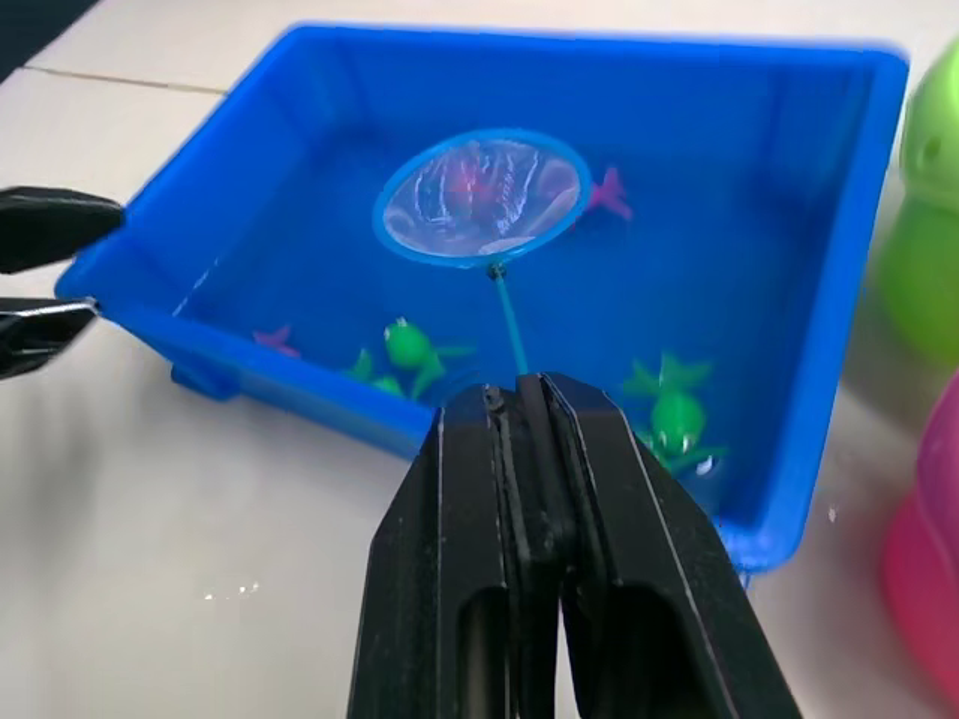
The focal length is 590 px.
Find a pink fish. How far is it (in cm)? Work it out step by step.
Position in the image: (615, 190)
Endpoints: (609, 211), (618, 171)
Apparent size = √((618 − 609)² + (211 − 171)²) = 41 px
Physical size ≈ 1.9 cm
Depth = focal length × physical size / apparent size = 590 × 1.9 / 41 = 27.3 cm
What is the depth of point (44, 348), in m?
0.176
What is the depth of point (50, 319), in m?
0.172
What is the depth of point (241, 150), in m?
0.290
